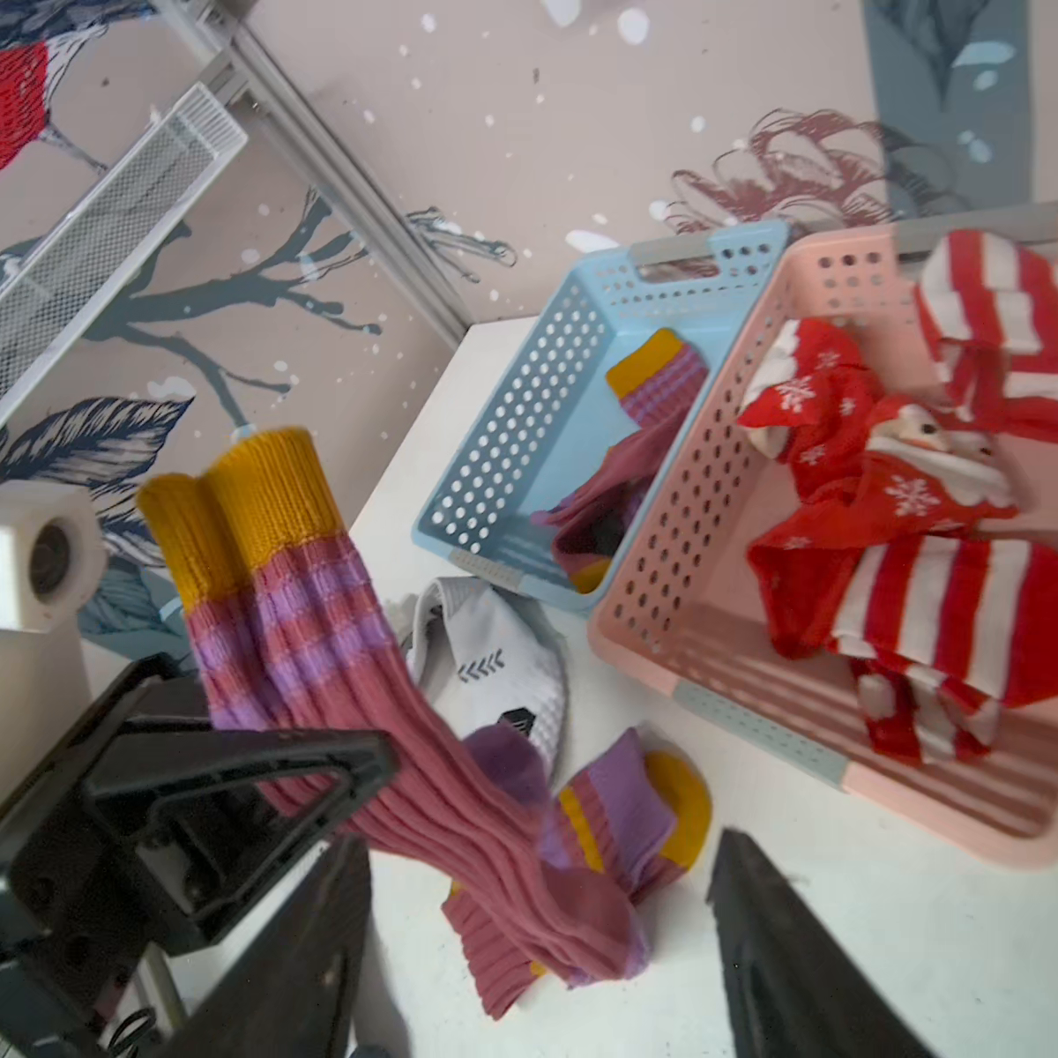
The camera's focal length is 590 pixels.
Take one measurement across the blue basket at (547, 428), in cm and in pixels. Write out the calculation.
Actual size ≈ 30.1 cm
Opposite edges: (496, 584), (678, 236)
Size in pixels = sqrt((678 - 496)^2 + (584 - 236)^2) = 393 px
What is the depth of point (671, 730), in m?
0.366
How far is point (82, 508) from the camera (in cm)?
16.5
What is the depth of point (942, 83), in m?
0.387
